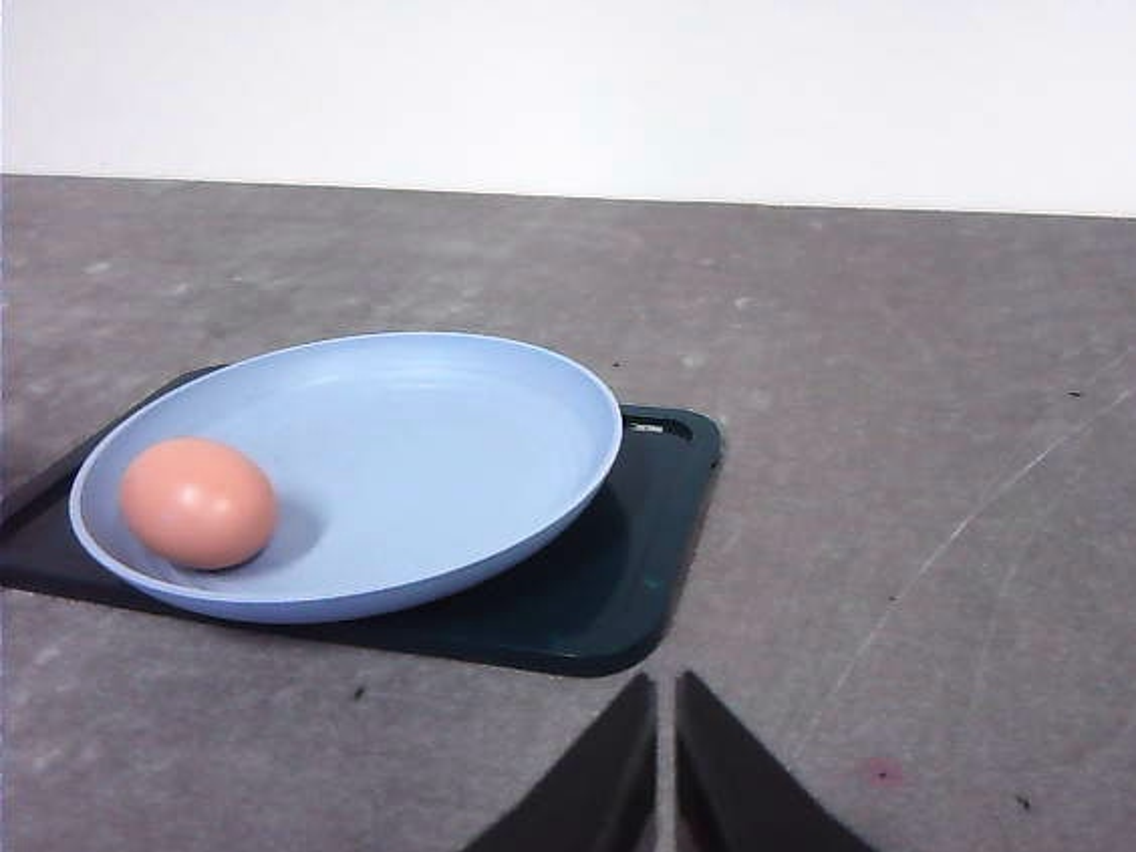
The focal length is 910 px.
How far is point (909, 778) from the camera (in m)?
0.255
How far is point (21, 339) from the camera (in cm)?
51.0
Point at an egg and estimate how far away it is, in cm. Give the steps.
Position in the image: (198, 502)
Edges: (133, 460), (262, 546)
Size in pixels = √((262 - 133)² + (546 - 460)²) = 155 px
Actual size ≈ 5.2 cm
Depth = focal length · actual size / size in pixels = 910 · 5.2 / 155 = 30.5 cm
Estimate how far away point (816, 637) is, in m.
0.302
